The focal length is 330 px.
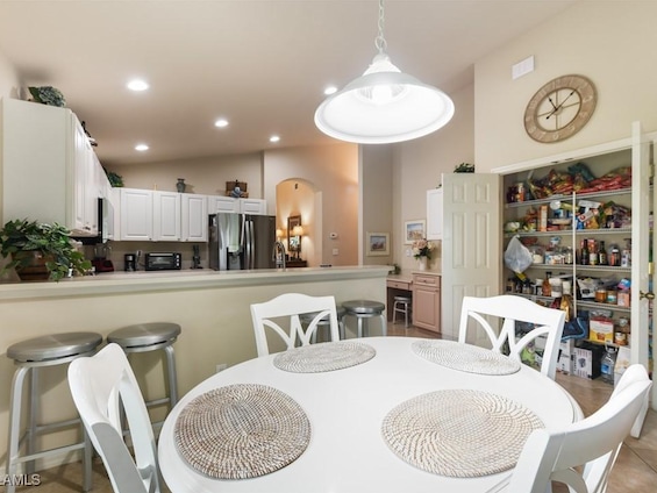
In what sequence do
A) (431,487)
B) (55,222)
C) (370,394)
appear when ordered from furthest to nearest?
1. (55,222)
2. (370,394)
3. (431,487)

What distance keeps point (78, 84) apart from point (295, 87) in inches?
79.5

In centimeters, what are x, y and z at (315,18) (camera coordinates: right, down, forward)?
(-10, -180, 260)

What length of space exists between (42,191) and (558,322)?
121 inches

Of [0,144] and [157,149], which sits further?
[157,149]

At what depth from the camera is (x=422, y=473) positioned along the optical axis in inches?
28.0

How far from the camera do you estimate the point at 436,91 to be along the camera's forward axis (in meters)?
1.20

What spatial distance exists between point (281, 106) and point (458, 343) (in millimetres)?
3584

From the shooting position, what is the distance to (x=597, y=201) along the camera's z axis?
10.3 feet

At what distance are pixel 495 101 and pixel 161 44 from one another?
132 inches

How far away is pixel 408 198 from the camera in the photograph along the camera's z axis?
5814 millimetres

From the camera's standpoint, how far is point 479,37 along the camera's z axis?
10.7 ft

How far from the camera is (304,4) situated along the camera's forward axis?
95.6 inches

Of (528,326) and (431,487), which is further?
(528,326)

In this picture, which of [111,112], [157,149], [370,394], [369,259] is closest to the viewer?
[370,394]

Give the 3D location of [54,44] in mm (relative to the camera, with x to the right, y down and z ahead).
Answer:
(-1936, -1424, 2354)

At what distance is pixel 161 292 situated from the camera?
2240 mm

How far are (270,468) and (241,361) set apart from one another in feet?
6.14

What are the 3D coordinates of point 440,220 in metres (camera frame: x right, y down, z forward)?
(1.51, -0.35, 4.44)

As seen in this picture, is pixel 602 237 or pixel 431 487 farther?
pixel 602 237

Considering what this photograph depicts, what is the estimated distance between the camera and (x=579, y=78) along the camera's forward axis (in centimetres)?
289

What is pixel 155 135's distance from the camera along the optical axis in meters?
4.55

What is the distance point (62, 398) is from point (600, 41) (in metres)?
4.72
